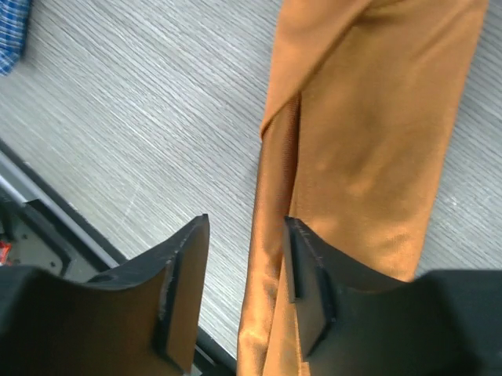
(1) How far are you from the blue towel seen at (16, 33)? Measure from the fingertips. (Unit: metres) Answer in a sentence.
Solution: Distance is 0.218 metres.
